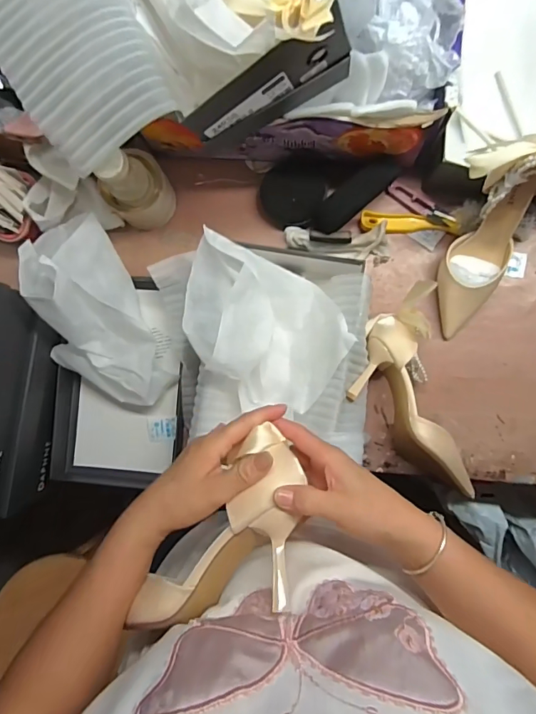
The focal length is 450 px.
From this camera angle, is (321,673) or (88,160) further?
(88,160)

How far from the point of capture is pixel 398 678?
0.253m

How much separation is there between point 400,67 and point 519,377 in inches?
16.54

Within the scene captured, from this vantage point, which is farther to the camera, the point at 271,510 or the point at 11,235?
the point at 11,235

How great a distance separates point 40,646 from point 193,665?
0.525 feet

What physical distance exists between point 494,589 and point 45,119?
0.619 m

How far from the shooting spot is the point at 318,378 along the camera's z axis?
1.879 feet

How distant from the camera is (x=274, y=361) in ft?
2.032

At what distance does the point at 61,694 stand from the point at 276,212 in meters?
0.571

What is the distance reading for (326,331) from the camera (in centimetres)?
57.9

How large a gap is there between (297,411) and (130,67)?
422mm

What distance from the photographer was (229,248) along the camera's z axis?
0.565 meters

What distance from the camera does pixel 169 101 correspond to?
0.444 metres

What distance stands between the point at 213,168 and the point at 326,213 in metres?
0.188

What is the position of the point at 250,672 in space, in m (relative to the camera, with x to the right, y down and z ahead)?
(-0.010, 0.189, 0.271)

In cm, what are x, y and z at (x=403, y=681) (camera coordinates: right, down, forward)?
(7.5, 18.0, 25.1)

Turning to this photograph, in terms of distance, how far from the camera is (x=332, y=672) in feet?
0.874

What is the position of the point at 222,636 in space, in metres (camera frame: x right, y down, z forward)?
(-0.030, 0.184, 0.296)

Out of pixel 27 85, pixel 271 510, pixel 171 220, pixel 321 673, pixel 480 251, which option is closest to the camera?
pixel 321 673

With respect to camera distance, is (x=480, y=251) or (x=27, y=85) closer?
(x=27, y=85)

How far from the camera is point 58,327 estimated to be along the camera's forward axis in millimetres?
585

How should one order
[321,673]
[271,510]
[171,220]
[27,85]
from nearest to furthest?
[321,673]
[271,510]
[27,85]
[171,220]

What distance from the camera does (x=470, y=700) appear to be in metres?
0.248
